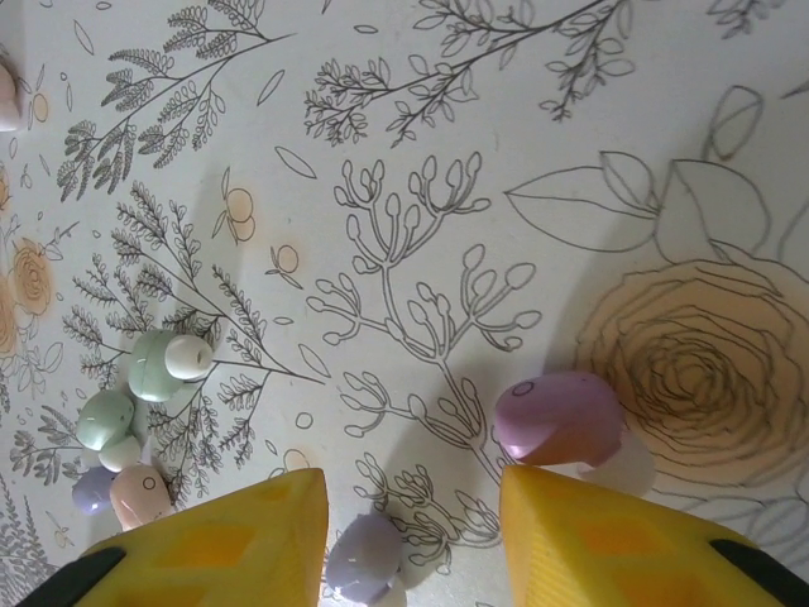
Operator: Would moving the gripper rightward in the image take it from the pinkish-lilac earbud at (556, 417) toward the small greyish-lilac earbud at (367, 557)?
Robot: No.
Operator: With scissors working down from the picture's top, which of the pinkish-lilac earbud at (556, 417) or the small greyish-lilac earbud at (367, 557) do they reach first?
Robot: The pinkish-lilac earbud.
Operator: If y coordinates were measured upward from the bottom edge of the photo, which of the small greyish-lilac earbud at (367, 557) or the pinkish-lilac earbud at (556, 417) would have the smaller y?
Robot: The small greyish-lilac earbud.
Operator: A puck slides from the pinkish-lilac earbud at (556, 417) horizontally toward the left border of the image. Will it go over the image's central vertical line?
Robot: Yes.
